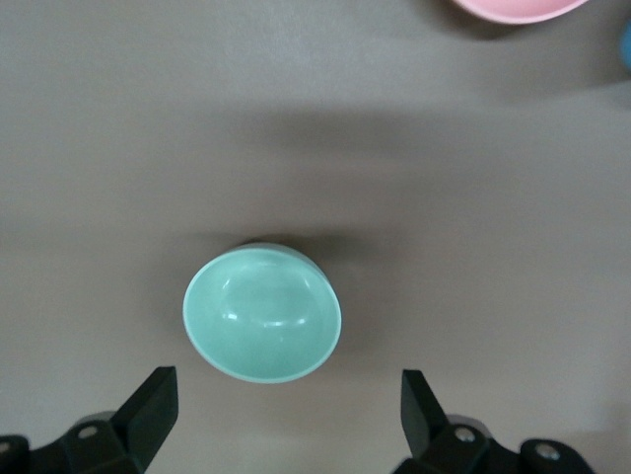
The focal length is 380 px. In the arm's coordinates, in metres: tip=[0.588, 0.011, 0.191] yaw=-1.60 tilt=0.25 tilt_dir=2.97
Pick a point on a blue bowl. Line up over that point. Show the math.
Blue bowl: at (263, 313)
Spot straight below the gripper: (311, 226)
Error right in the picture ≈ -0.048 m
Error up in the picture ≈ -0.088 m
Picture right, in the arm's axes = (cos(yaw), sin(yaw)) = (cos(-1.60), sin(-1.60)) = (-0.029, -1.000)
Picture up, in the arm's axes = (-sin(yaw), cos(yaw)) = (1.000, -0.029)
Move = error right × picture right + error up × picture up = -0.048 × (-0.029, -1.000) + (-0.088) × (1.000, -0.029) = (-0.087, 0.051) m
Target = tip + move = (0.588, 0.011) + (-0.087, 0.051) = (0.501, 0.062) m
Length of the move = √((-0.087)² + 0.051²) = 0.101 m
Lined up already (within 0.02 m)? 0.101 ≥ 0.02, so no
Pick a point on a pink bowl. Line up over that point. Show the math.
Pink bowl: at (526, 15)
Spot straight below the gripper: (311, 226)
Error right in the picture ≈ 0.142 m
Error up in the picture ≈ 0.158 m
Picture right, in the arm's axes = (cos(yaw), sin(yaw)) = (cos(-1.60), sin(-1.60)) = (-0.029, -1.000)
Picture up, in the arm's axes = (-sin(yaw), cos(yaw)) = (1.000, -0.029)
Move = error right × picture right + error up × picture up = 0.142 × (-0.029, -1.000) + 0.158 × (1.000, -0.029) = (0.154, -0.147) m
Target = tip + move = (0.588, 0.011) + (0.154, -0.147) = (0.742, -0.136) m
Length of the move = √(0.154² + (-0.147)²) = 0.213 m
Lined up already (within 0.02 m)? 0.213 ≥ 0.02, so no
